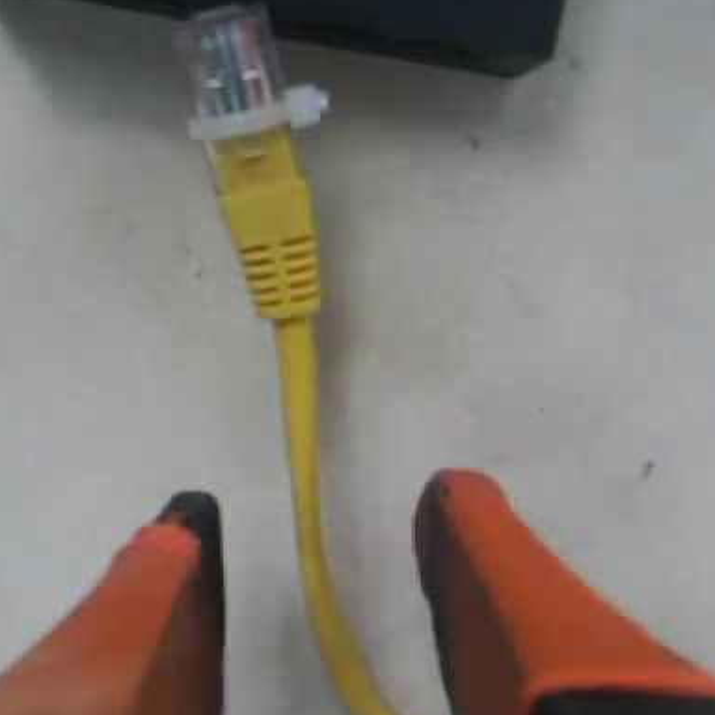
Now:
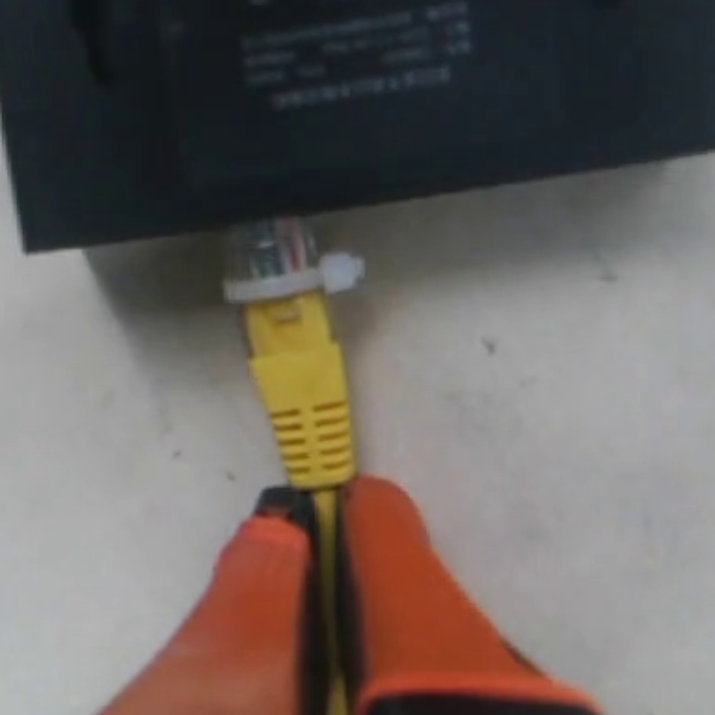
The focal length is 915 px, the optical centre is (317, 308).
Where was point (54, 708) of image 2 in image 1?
[116, 513]
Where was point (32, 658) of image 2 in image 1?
[90, 470]
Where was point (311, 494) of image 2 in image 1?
on the gripper
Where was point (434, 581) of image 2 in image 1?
on the gripper
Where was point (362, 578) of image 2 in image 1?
on the gripper
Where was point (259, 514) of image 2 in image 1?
on the gripper
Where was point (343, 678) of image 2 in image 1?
on the gripper
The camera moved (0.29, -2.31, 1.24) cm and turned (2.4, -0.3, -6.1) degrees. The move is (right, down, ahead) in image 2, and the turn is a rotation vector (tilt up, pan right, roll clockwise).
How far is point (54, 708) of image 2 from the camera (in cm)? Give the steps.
Same point in image 1: (116, 513)
Lens distortion: small
Corrected for the turn = (116, 513) rotated by (-2.4, 0.3, 6.1) degrees = (96, 531)
Parallax in y = 531 − 708 = -177 px
Pixels from centre = 531 − 308 = 223 px
Depth = (focal length × move down − pixels from centre × move ahead) / parallax = (915 × (-2.31) − 223 × 1.24) / (-177) = (-2113.65 − 276.52) / (-177) = -2390.17 / (-177) = 13.5 cm
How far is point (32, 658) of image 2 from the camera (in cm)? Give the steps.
Same point in image 1: (90, 470)
Lens distortion: small
Corrected for the turn = (90, 470) rotated by (-2.4, 0.3, 6.1) degrees = (75, 484)
Parallax in y = 484 − 658 = -174 px
Pixels from centre = 484 − 308 = 176 px
Depth = (focal length × move down − pixels from centre × move ahead) / parallax = (915 × (-2.31) − 176 × 1.24) / (-174) = (-2113.65 − 218.24) / (-174) = -2331.89 / (-174) = 13.4 cm
